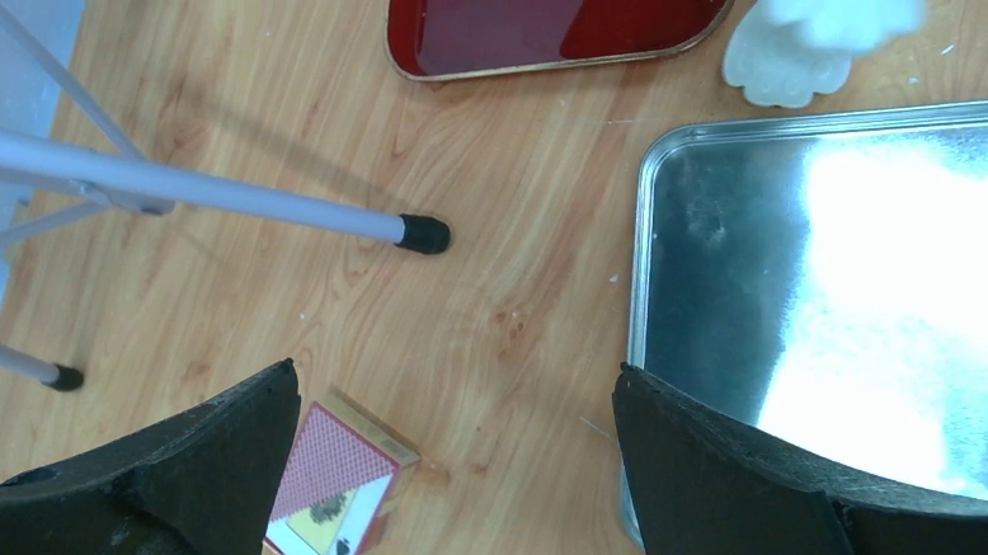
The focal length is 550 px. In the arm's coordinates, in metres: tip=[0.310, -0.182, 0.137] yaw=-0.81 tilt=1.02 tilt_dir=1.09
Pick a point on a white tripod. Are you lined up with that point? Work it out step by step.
White tripod: at (127, 183)
Going straight down, the gripper lands at: (578, 360)
Error right in the image ~ -0.136 m
Error up in the image ~ 0.066 m
Image right, in the arm's axes = (cos(yaw), sin(yaw)) = (cos(-0.81), sin(-0.81)) = (0.689, -0.724)
Image up, in the arm's axes = (-sin(yaw), cos(yaw)) = (0.724, 0.689)
Move = error right * image right + error up * image up = -0.136 * (0.689, -0.724) + 0.066 * (0.724, 0.689) = (-0.046, 0.144) m
Goal = tip + move = (0.310, -0.182) + (-0.046, 0.144) = (0.264, -0.038) m
Distance to move = sqrt((-0.046)**2 + 0.144**2) = 0.151 m
Lined up (within 0.02 m)? 0.151 >= 0.02, so no
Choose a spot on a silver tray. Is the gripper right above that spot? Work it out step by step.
Silver tray: at (812, 297)
Going straight down, the gripper lands at: (578, 360)
Error right in the image ~ 0.096 m
Error up in the image ~ 0.028 m
Image right, in the arm's axes = (cos(yaw), sin(yaw)) = (cos(-0.81), sin(-0.81)) = (0.689, -0.724)
Image up, in the arm's axes = (-sin(yaw), cos(yaw)) = (0.724, 0.689)
Move = error right * image right + error up * image up = 0.096 * (0.689, -0.724) + 0.028 * (0.724, 0.689) = (0.086, -0.050) m
Goal = tip + move = (0.310, -0.182) + (0.086, -0.050) = (0.396, -0.232) m
Distance to move = sqrt(0.086**2 + (-0.050)**2) = 0.099 m
Lined up (within 0.02 m)? 0.099 >= 0.02, so no
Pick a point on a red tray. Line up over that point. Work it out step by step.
Red tray: at (456, 38)
Going straight down, the gripper lands at: (578, 360)
Error right in the image ~ -0.063 m
Error up in the image ~ 0.168 m
Image right, in the arm's axes = (cos(yaw), sin(yaw)) = (cos(-0.81), sin(-0.81)) = (0.689, -0.724)
Image up, in the arm's axes = (-sin(yaw), cos(yaw)) = (0.724, 0.689)
Move = error right * image right + error up * image up = -0.063 * (0.689, -0.724) + 0.168 * (0.724, 0.689) = (0.078, 0.161) m
Goal = tip + move = (0.310, -0.182) + (0.078, 0.161) = (0.388, -0.021) m
Distance to move = sqrt(0.078**2 + 0.161**2) = 0.179 m
Already lined up (within 0.02 m)? 0.179 >= 0.02, so no
